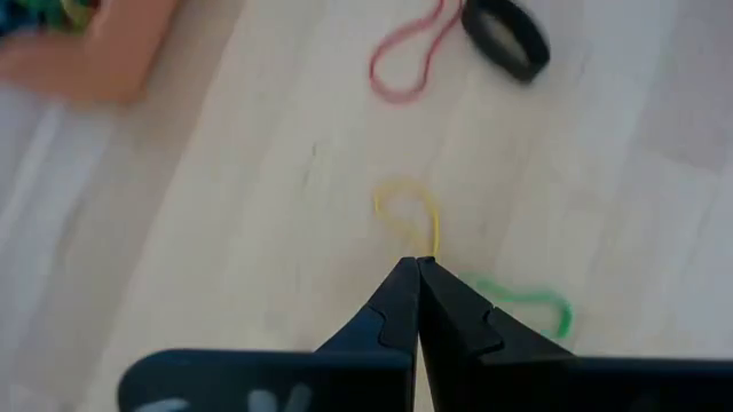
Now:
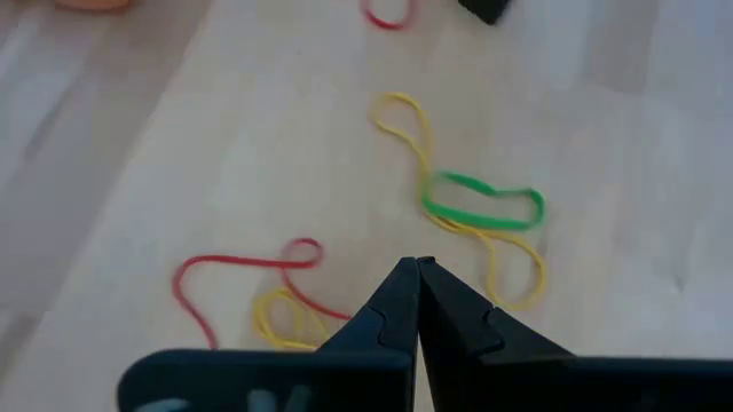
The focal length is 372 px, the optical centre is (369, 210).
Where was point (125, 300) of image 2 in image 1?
hidden
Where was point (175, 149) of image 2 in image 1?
[180, 246]
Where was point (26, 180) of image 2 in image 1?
[58, 276]
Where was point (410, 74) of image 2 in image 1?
[421, 155]
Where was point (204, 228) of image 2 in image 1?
[207, 328]
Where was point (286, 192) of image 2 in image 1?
[284, 294]
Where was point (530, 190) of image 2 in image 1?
[556, 296]
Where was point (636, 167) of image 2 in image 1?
[703, 268]
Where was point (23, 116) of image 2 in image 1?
[52, 213]
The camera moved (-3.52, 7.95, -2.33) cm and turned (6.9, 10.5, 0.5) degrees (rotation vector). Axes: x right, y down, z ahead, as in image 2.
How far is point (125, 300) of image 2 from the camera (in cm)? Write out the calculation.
In image 1: hidden, so can't triangulate
Depth ≈ 18.7 cm
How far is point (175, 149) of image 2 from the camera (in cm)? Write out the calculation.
In image 1: (180, 246)
Lens distortion: small
With the camera's turn undone = (180, 246) rotated by (-6.9, -10.5, -0.5) degrees = (79, 302)
Shift in y = 302 − 149 = 153 px
Pixels from centre = 302 − 210 = 92 px
Depth = (focal length × move down − pixels from centre × move ahead) / shift = (372 × 7.95 − 92 × (-2.33)) / 153 = (2957.4 − (-214.36)) / 153 = 3171.76 / 153 = 20.7 cm
